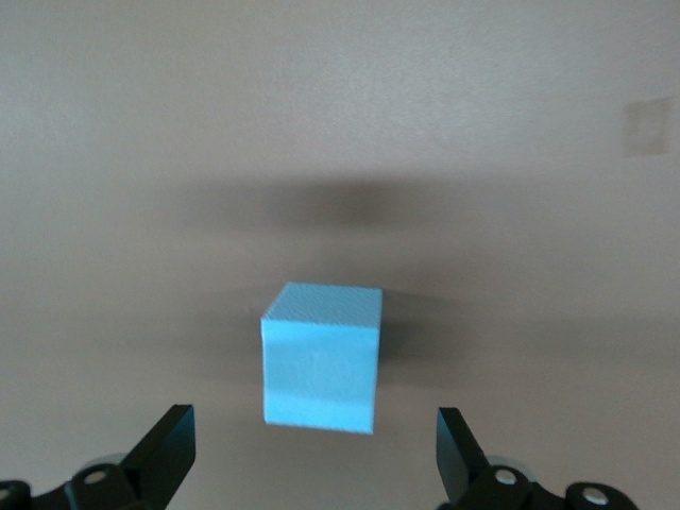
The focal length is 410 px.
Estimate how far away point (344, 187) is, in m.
0.248
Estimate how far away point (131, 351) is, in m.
0.294
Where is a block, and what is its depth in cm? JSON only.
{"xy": [322, 356], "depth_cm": 20.3}
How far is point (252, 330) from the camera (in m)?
0.281
